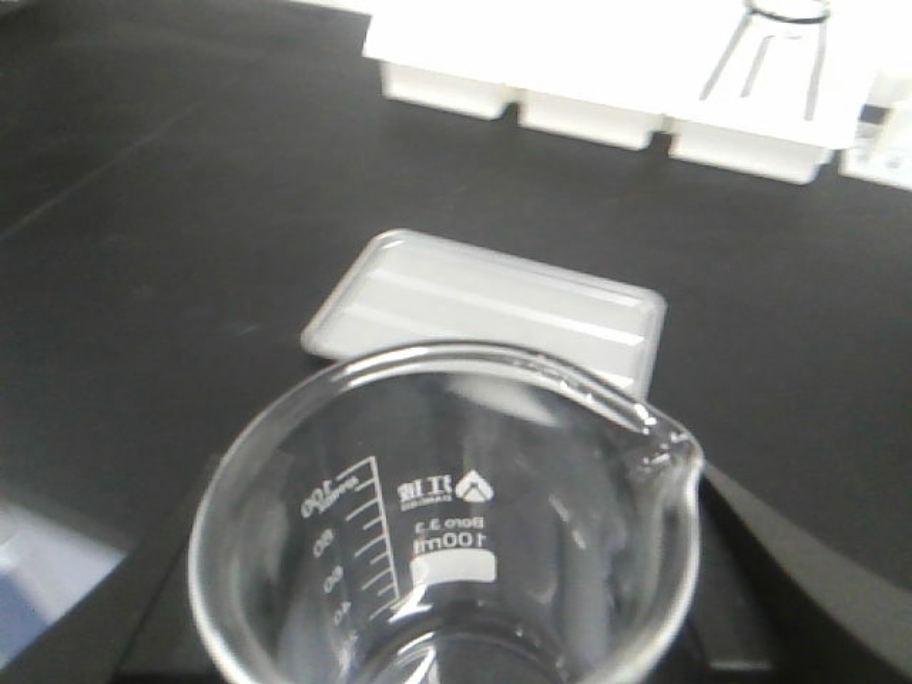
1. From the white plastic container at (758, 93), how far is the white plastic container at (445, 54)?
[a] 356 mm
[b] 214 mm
[a]
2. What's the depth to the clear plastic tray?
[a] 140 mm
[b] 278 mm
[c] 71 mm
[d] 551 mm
[d]
